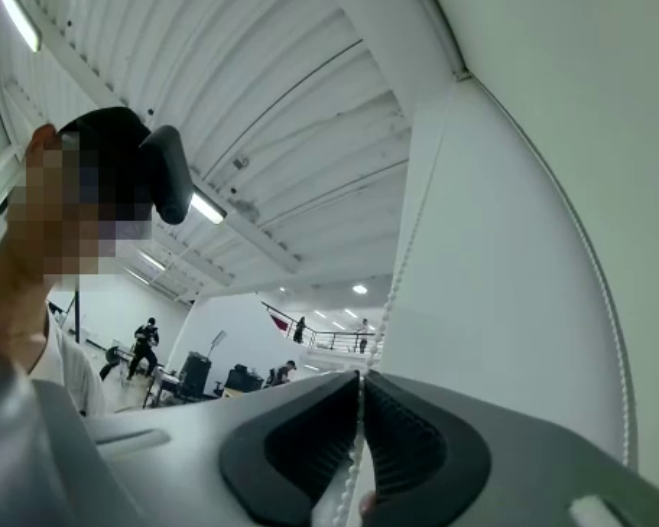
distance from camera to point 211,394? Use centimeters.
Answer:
It's about 358.1 cm away.
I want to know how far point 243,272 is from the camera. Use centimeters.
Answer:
It's about 329.5 cm away.
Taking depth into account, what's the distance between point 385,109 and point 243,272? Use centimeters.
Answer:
It's about 296.0 cm.
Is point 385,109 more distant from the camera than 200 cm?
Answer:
Nope.
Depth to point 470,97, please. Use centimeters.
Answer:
Depth: 40.7 cm.
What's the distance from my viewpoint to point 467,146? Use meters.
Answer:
I'd say 0.301 m.
